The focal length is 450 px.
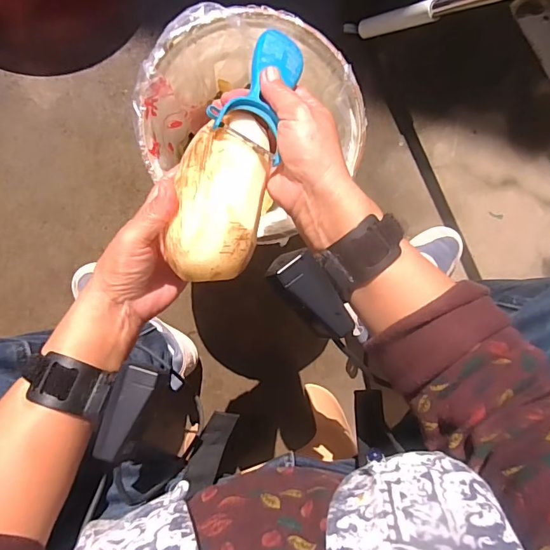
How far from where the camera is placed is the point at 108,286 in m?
0.335

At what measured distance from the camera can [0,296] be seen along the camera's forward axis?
2.394ft

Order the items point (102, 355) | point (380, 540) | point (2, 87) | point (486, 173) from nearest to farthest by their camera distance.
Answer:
point (380, 540)
point (102, 355)
point (2, 87)
point (486, 173)

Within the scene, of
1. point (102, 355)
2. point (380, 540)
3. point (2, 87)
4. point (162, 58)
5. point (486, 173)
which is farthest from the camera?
point (486, 173)

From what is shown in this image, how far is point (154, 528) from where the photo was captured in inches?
10.15

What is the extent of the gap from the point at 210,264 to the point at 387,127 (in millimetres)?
554

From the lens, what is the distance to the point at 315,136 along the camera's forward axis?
12.34 inches

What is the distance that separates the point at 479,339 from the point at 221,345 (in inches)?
21.84

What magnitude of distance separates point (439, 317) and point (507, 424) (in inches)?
3.04

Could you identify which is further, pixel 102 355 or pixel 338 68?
pixel 338 68

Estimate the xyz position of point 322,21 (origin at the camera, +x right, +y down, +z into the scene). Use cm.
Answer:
(8.0, -42.0, 74.1)

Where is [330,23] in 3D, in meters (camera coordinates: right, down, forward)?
(0.093, -0.418, 0.744)

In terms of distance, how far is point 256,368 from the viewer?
808mm

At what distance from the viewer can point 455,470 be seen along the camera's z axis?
0.878ft

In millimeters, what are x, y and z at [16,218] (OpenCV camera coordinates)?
(-418, -91, 722)

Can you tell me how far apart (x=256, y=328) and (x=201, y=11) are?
50.2 centimetres

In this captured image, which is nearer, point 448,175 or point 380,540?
point 380,540

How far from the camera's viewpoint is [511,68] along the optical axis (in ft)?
2.472

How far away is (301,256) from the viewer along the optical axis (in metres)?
0.307

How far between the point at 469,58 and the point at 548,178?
0.853 ft

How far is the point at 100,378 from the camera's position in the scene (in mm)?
328

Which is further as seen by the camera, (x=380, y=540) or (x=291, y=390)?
(x=291, y=390)

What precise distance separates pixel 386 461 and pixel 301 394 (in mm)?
526
